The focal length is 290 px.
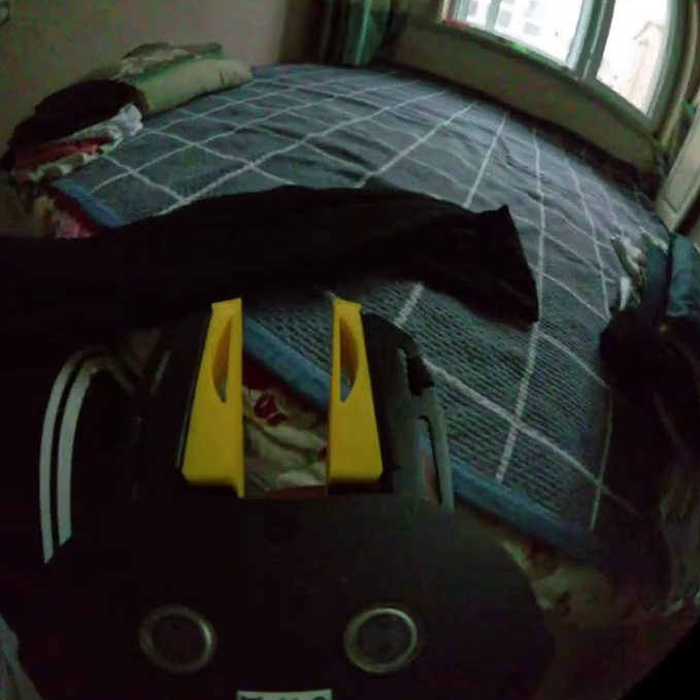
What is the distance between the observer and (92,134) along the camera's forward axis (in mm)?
369

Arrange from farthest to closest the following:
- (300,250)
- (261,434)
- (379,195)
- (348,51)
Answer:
1. (348,51)
2. (379,195)
3. (300,250)
4. (261,434)

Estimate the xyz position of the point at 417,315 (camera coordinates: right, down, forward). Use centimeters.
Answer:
(9.1, -4.4, 38.6)

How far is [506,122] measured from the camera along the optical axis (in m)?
1.154

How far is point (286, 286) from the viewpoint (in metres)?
0.363

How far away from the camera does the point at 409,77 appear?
1299 millimetres

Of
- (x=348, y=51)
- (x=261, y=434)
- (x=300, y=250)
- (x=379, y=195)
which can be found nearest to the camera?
(x=261, y=434)

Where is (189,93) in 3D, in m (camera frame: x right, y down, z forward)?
(-0.516, -0.861, 0.620)

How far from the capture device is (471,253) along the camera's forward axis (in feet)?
1.505

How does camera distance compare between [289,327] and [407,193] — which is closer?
[289,327]

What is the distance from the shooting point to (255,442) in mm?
287

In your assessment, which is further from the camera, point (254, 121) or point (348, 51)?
point (348, 51)

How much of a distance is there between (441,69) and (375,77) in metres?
0.604

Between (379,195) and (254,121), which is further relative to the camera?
(254,121)

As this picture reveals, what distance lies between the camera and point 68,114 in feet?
1.029

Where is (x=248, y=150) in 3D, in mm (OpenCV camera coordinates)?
(-214, -444, 518)

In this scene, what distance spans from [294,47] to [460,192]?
1.776 m

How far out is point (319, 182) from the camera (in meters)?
0.492

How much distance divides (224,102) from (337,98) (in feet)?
1.398

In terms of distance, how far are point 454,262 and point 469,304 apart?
7.6 cm

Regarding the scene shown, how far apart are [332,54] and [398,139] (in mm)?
1409

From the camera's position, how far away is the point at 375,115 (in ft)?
2.497

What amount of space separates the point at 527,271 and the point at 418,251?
20.9 centimetres
